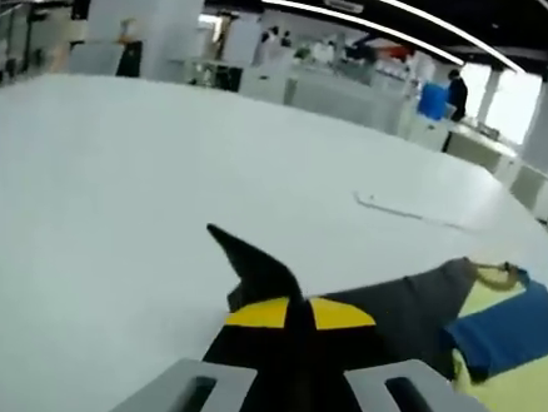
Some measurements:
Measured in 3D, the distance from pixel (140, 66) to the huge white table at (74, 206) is 243.4 cm.
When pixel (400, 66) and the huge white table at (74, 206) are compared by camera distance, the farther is pixel (400, 66).
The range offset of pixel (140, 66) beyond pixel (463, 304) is 182.6 cm.
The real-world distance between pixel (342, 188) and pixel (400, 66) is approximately 581.5 cm.
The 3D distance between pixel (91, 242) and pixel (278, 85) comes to 211.6 cm.
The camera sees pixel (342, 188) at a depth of 47.9 cm.
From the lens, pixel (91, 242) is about 26.6 cm away.
